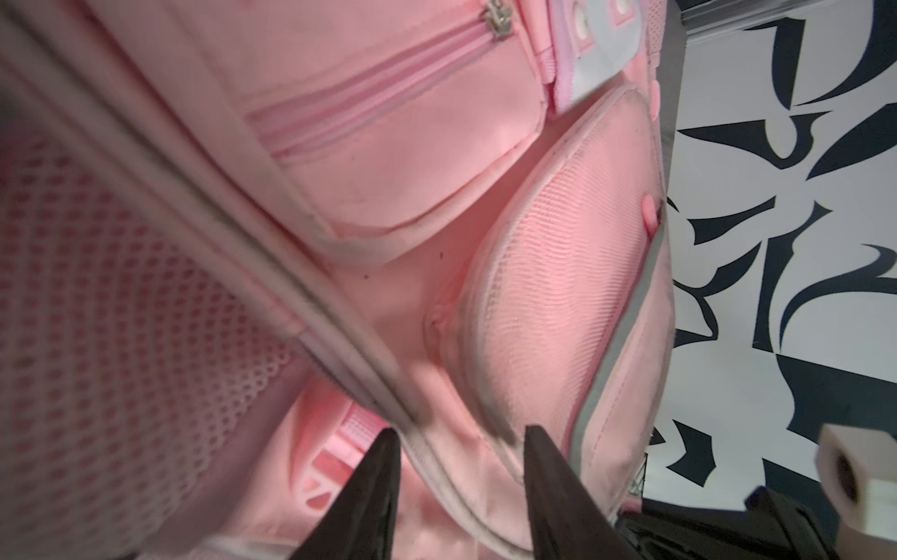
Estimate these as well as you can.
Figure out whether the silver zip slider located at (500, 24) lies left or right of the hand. That's right.
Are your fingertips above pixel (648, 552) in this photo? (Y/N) Y.
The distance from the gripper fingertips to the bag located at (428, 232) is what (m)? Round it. The bag located at (428, 232) is 0.06 m away.
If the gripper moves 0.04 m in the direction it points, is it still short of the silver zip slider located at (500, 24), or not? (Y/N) Y
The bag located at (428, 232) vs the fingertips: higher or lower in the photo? In the photo, the bag located at (428, 232) appears higher than the fingertips.
